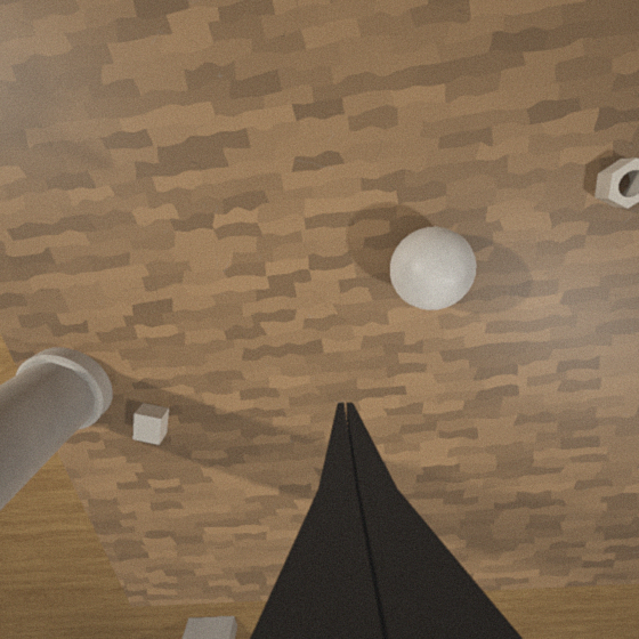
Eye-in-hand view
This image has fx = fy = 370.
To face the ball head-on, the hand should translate 7.3 cm right and 2.3 cm up.
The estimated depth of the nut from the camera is 28.7 cm.
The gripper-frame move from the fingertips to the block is 18.5 cm left, 15.4 cm down and 20.2 cm forward.
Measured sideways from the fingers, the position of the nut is 21.7 cm right.
